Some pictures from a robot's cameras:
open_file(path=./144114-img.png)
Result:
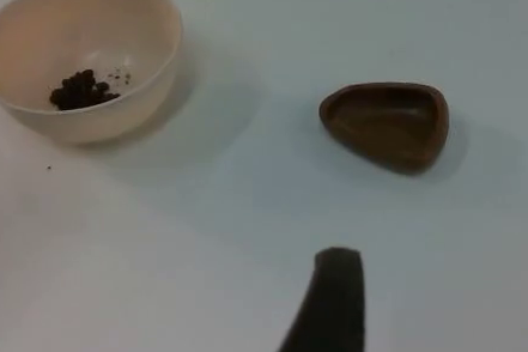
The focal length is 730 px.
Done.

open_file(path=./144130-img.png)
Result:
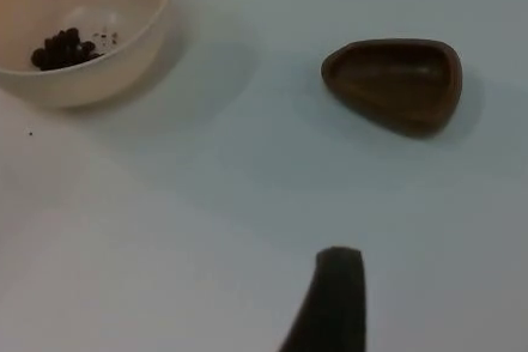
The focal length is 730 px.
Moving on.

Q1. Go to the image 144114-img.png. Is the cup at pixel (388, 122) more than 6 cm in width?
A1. Yep.

